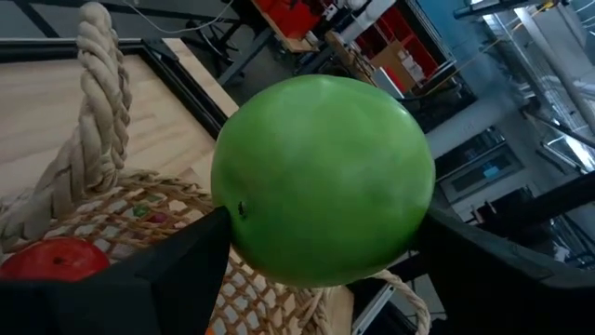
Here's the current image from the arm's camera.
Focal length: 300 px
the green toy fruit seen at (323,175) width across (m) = 0.067
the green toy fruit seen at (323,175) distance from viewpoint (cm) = 8.5
